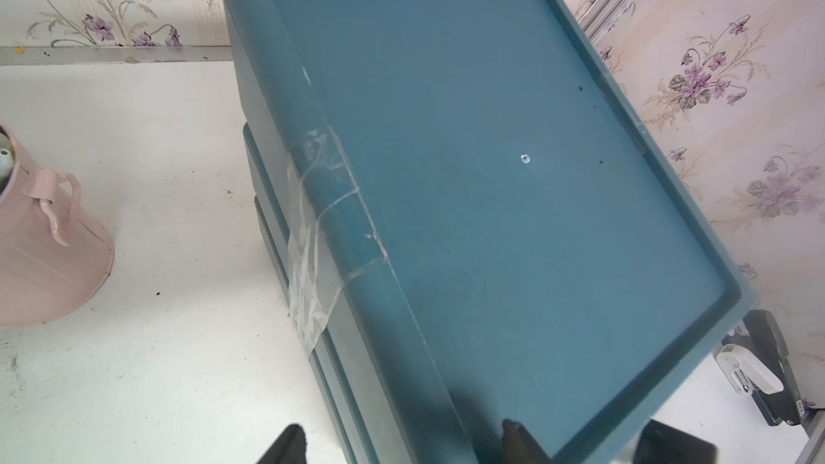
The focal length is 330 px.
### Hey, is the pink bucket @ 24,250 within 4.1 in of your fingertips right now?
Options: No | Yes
No

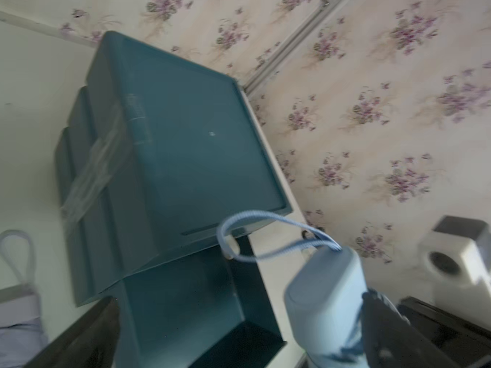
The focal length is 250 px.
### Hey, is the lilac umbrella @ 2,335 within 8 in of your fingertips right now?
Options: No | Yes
No

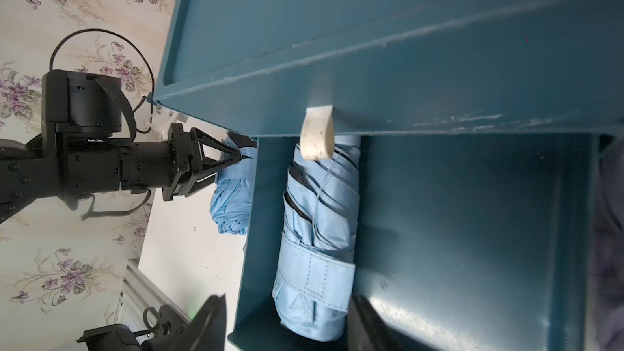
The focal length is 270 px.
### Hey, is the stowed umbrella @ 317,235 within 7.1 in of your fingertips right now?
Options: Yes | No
Yes

